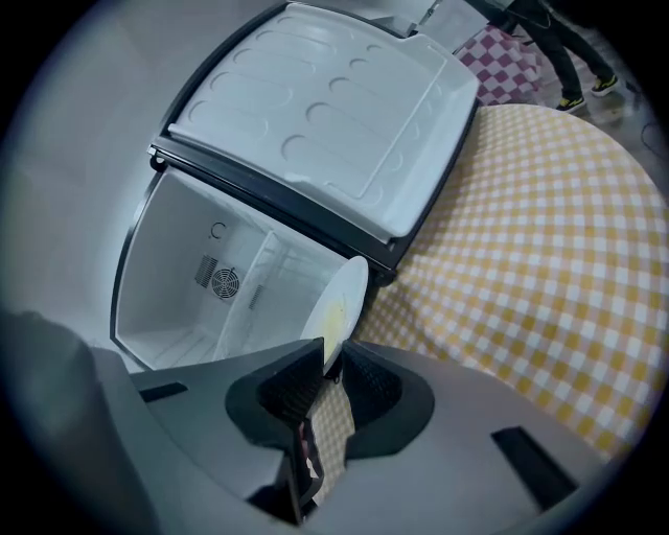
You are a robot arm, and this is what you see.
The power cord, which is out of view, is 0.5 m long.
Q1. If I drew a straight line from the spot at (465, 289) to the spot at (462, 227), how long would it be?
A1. My estimate is 8.6cm.

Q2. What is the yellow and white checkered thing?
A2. It is a checkered cloth.

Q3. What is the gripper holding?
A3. The gripper is holding a white plate.

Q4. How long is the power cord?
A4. The power cord is 0.5 m long.

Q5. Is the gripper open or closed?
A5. The gripper is nearly closed, with its fingertips pinched together.

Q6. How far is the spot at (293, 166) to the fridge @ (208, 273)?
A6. I get 40.5cm.

